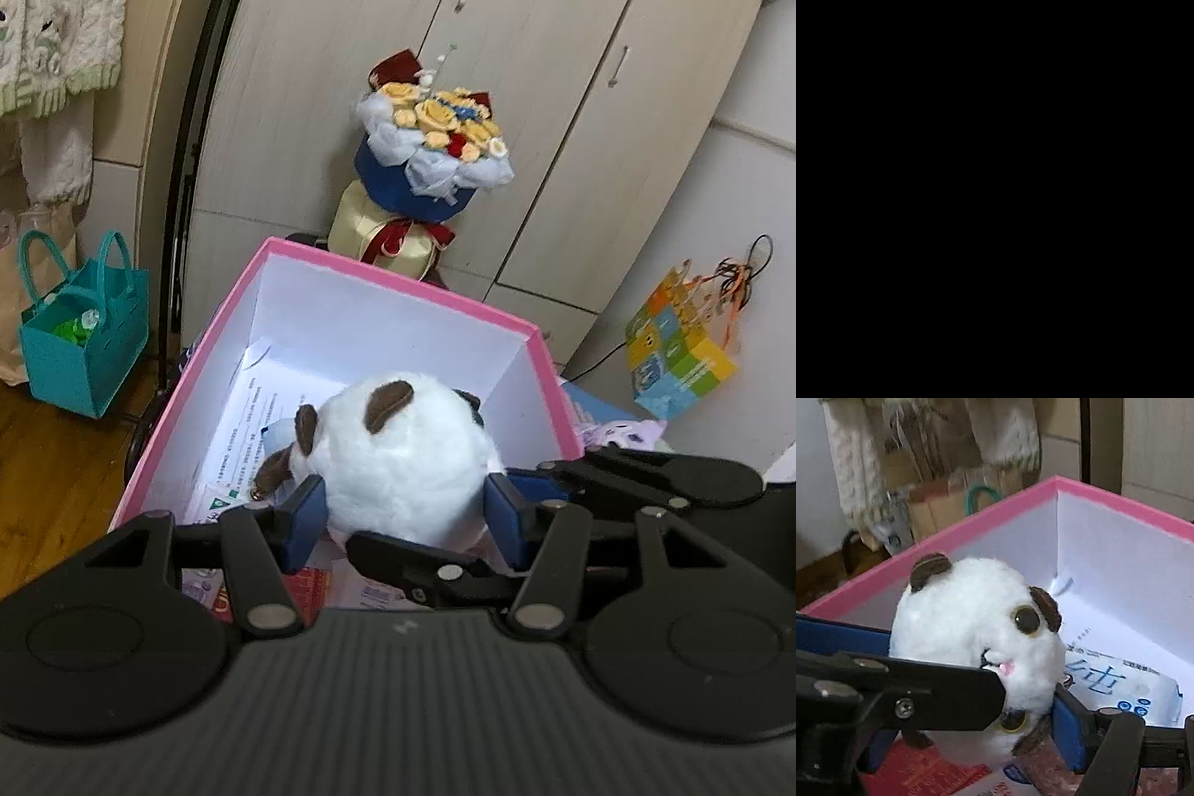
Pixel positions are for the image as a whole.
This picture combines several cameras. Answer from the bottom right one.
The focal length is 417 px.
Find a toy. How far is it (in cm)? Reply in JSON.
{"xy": [973, 634], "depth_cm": 12.3}
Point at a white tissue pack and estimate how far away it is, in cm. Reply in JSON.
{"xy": [1123, 689], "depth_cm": 23.1}
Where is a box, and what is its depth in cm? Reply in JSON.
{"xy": [1172, 569], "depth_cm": 25.9}
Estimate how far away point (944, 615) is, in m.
0.126
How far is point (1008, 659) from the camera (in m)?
0.123
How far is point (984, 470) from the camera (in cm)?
111.9
